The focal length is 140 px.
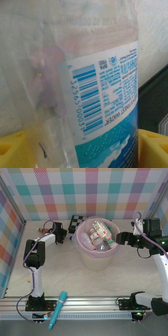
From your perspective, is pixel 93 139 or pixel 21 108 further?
pixel 21 108

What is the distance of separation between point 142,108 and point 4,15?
0.435 feet

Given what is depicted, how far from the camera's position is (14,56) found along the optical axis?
7.0 centimetres

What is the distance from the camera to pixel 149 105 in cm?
13.8

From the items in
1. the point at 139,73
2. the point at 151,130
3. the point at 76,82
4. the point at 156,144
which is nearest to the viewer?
the point at 76,82

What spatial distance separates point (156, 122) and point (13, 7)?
0.432ft

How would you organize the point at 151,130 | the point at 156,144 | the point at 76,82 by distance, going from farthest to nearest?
the point at 151,130 → the point at 156,144 → the point at 76,82

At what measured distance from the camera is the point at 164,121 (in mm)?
126

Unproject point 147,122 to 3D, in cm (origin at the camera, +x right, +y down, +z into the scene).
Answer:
(5.9, 3.6, 12.6)

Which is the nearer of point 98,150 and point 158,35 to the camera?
point 98,150

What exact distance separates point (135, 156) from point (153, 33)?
0.142 meters

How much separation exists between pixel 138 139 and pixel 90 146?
0.042 meters

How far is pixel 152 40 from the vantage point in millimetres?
159

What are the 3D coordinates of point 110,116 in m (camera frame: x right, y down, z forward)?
(0.010, 0.012, 0.051)

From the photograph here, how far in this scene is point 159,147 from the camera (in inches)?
2.56

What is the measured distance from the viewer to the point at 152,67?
0.172 meters

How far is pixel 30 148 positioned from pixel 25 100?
0.029 meters

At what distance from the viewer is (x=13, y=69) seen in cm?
7.2

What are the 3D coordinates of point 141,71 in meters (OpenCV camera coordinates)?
(0.068, -0.015, 0.160)

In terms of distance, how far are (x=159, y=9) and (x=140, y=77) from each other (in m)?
0.080

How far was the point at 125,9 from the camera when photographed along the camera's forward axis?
115 mm

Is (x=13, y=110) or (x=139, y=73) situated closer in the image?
(x=13, y=110)

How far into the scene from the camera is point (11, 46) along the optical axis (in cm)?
6.9
